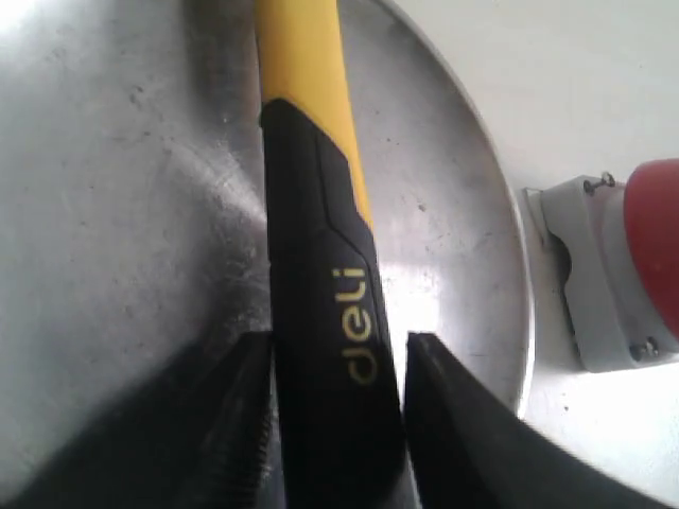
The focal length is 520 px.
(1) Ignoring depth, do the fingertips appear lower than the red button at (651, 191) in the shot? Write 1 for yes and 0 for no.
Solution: 1.
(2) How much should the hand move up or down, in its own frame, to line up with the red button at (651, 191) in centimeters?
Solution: Up by 1.3 cm.
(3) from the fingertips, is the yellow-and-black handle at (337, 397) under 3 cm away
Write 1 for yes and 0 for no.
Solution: 1
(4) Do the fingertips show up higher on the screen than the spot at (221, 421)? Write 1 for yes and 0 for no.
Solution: 1.
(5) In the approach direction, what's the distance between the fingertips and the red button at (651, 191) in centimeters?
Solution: Around 10.0 cm.
